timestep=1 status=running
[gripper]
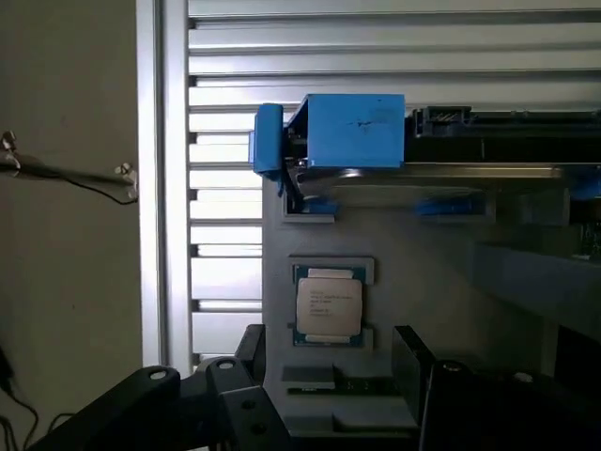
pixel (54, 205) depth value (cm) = 112.3
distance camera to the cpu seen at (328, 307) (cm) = 24.0
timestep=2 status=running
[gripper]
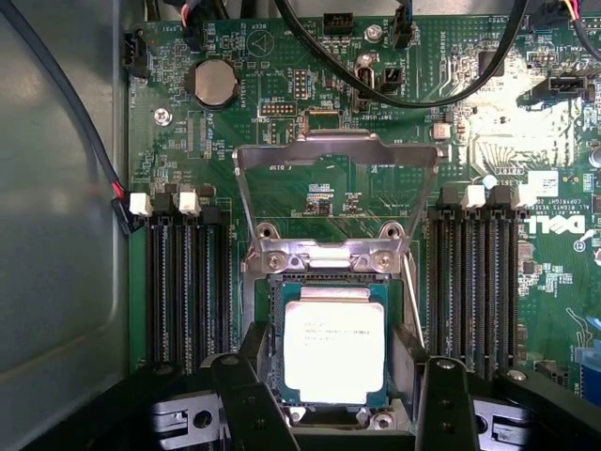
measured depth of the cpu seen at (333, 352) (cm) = 15.3
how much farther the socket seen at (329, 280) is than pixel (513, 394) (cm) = 6.4
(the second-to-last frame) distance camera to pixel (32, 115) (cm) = 112.5
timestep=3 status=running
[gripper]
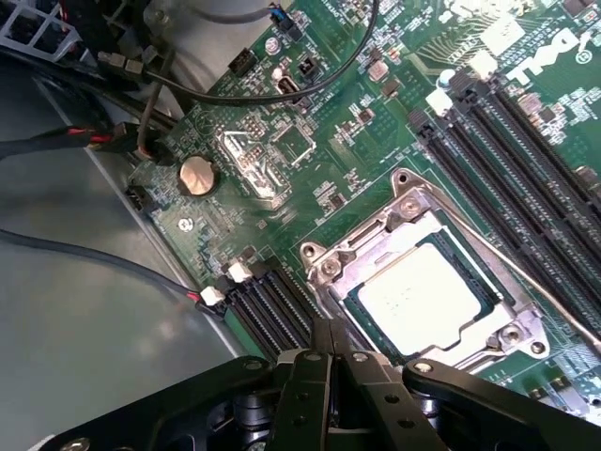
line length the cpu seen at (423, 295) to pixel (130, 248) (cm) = 14.3
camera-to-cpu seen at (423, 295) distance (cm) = 16.4
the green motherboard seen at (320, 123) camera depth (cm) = 17.5
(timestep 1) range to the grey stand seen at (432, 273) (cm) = 25.1
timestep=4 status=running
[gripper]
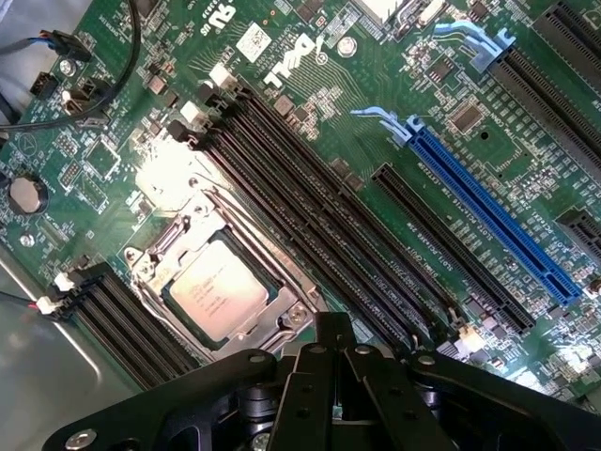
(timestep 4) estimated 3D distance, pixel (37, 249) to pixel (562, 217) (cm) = 26.8
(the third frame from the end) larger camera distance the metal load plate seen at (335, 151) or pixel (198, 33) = pixel (198, 33)
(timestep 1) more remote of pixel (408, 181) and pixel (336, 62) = pixel (336, 62)
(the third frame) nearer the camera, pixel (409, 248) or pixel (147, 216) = pixel (409, 248)
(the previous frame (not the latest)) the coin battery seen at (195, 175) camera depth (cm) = 19.1
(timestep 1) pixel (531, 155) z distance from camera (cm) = 10.2
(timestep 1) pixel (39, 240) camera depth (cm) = 113.2
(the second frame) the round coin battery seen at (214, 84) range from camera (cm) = 16.1
